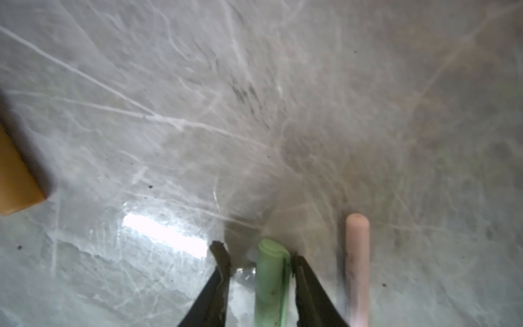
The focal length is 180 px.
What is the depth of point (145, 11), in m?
0.077
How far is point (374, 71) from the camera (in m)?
0.084
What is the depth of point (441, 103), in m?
0.087
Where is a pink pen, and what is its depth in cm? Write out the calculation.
Location: (356, 223)
Edge pixels: (345, 270), (369, 270)
Span in pixels = 369 - 345 = 24 px
Actual span ≈ 1.3 cm
Depth = focal length · actual span / span in pixels = 180 · 1.3 / 24 = 9.8 cm
